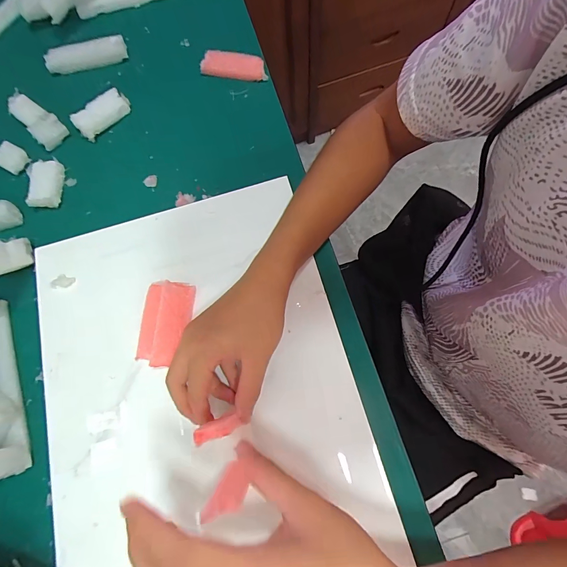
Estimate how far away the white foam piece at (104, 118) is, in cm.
42.9
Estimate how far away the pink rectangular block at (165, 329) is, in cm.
34.0
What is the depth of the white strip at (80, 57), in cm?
45.6
